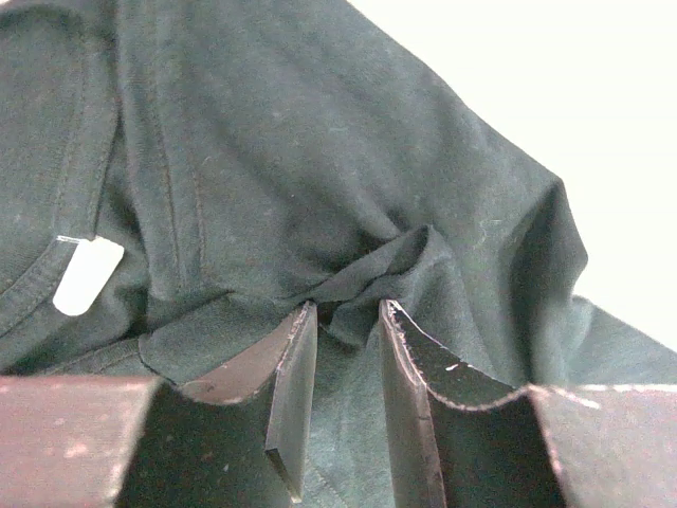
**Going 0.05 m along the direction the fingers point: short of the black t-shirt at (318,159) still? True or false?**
false

